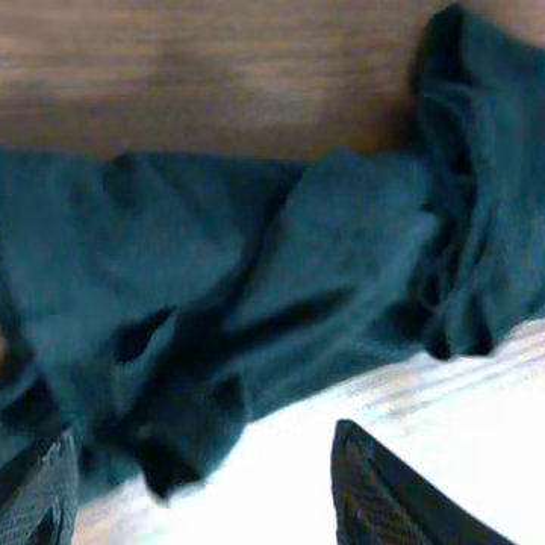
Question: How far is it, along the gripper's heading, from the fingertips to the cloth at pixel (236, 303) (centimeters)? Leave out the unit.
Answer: 7.5

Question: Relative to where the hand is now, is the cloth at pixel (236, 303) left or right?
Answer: right

